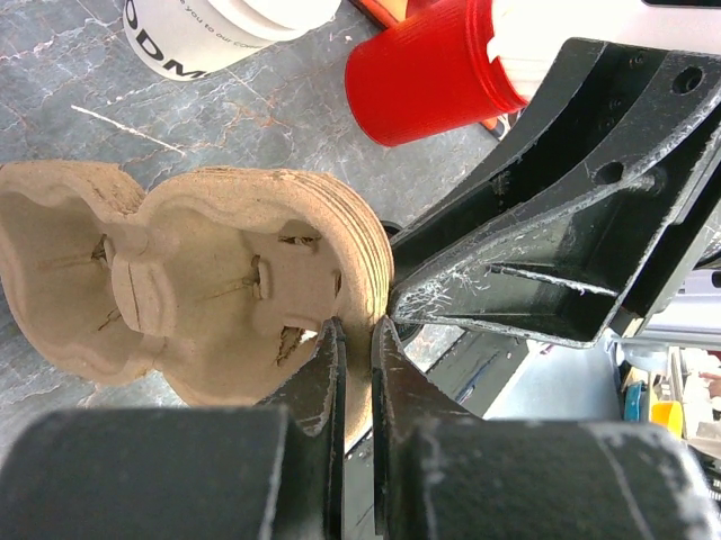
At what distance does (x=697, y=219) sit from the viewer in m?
0.14

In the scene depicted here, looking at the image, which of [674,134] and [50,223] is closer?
[674,134]

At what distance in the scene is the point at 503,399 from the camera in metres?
0.61

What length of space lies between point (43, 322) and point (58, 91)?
140 millimetres

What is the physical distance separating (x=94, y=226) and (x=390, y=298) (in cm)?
16.9

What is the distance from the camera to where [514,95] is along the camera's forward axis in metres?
0.34

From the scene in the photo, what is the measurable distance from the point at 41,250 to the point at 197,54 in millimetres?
140

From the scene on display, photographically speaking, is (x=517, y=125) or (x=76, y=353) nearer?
(x=517, y=125)

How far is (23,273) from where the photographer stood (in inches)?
8.03

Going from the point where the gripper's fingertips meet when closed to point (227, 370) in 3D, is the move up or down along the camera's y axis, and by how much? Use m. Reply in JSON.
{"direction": "down", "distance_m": 0.023}

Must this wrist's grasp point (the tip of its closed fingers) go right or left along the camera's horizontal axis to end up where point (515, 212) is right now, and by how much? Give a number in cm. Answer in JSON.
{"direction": "right", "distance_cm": 5.0}

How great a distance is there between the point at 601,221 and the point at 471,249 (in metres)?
0.05

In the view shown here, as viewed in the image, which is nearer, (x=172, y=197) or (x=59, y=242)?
(x=172, y=197)

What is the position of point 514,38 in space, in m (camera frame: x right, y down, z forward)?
(0.102, -0.162, 0.303)

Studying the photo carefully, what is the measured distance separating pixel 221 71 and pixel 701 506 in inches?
14.39

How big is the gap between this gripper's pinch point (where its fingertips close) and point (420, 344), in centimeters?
35.1

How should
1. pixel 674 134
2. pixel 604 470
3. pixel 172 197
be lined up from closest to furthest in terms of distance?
1. pixel 604 470
2. pixel 674 134
3. pixel 172 197

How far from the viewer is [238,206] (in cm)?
14.9

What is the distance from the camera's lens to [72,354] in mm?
203

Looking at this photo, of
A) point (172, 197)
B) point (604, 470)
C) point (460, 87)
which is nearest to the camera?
point (604, 470)

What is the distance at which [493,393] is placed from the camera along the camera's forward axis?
0.59 meters

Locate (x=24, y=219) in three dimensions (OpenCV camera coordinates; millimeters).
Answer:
(-159, -24, 203)

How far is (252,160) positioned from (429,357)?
0.949 feet

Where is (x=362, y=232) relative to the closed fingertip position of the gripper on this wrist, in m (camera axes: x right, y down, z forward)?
(0.000, -0.031, -0.009)

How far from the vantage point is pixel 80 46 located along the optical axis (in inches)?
10.38

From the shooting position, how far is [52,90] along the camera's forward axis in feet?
0.83

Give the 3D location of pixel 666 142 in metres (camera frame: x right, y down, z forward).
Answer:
(0.086, -0.037, 0.125)
